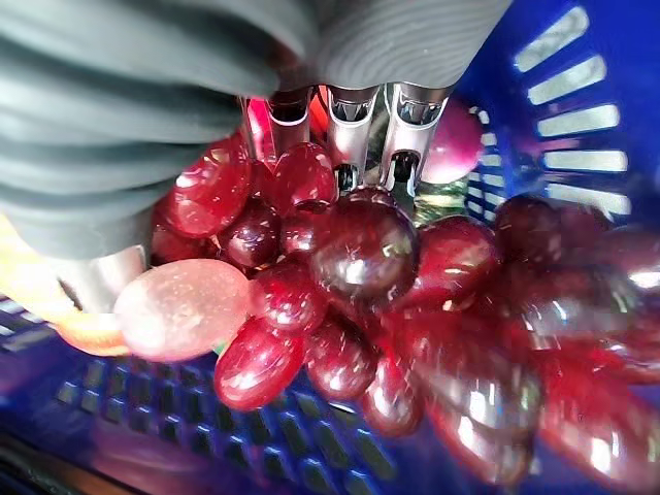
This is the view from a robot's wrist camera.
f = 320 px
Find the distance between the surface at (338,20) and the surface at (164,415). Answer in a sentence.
A string stretched from the surface at (338,20) to the surface at (164,415) would measure 24.3 cm.
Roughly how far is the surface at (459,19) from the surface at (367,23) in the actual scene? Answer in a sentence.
The distance separating the surface at (459,19) and the surface at (367,23) is roughly 2.2 cm.
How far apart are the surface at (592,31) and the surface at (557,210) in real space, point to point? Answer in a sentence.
The real-world distance between the surface at (592,31) and the surface at (557,210) is approximately 8.1 cm.
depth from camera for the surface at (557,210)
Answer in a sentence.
In camera coordinates, the surface at (557,210) has a depth of 8.8 cm.
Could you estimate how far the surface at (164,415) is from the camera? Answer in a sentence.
The camera sees the surface at (164,415) at a depth of 22.5 cm.
